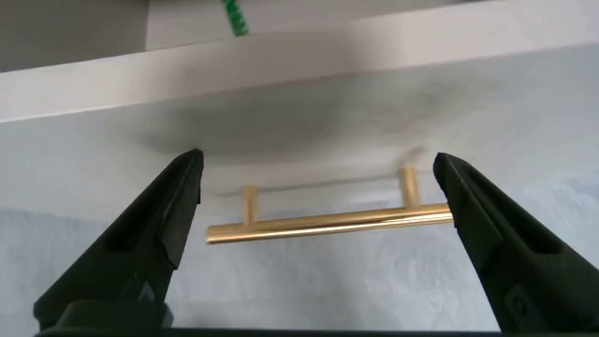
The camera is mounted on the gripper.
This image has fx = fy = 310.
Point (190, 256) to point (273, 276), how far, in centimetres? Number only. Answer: 18.7
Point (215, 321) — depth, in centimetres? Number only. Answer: 61.7
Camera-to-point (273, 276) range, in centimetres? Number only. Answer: 62.3
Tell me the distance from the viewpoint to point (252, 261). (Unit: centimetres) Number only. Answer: 63.7
